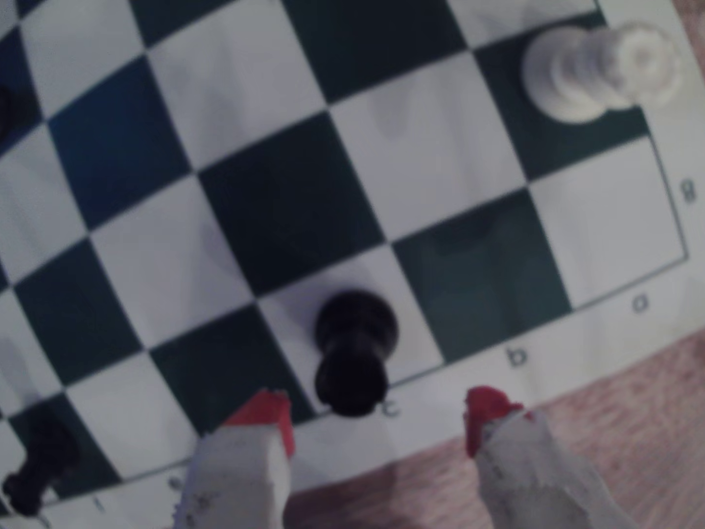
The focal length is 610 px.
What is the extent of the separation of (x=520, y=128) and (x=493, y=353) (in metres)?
0.059

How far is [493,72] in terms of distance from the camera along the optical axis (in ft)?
0.449

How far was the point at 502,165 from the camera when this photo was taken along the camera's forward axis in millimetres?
142

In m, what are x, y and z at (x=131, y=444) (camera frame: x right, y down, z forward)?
(-0.070, 0.055, 0.167)

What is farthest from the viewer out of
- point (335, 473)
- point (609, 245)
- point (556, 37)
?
point (335, 473)

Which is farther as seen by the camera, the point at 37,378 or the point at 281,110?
the point at 37,378

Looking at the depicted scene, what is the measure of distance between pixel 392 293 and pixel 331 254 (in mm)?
18

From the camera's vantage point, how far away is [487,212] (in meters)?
0.145

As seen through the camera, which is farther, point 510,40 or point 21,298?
point 21,298

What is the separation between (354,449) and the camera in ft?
0.537

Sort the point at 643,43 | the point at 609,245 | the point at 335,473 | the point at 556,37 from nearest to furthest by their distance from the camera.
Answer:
the point at 643,43 → the point at 556,37 → the point at 609,245 → the point at 335,473

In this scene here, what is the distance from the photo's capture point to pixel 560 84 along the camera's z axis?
0.405 feet

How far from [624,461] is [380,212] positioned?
0.108m

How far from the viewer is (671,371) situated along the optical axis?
0.155 metres

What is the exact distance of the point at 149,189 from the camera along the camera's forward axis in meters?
0.147

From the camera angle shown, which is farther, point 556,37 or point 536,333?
point 536,333

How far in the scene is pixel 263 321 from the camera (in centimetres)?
15.5

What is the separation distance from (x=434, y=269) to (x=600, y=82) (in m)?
0.066

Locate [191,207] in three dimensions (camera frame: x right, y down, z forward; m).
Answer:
(-0.041, -0.014, 0.148)

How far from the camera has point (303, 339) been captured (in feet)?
0.511

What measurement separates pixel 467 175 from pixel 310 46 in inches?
1.96

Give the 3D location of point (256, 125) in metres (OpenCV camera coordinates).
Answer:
(-0.024, -0.034, 0.143)

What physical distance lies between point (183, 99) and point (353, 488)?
11.8 centimetres
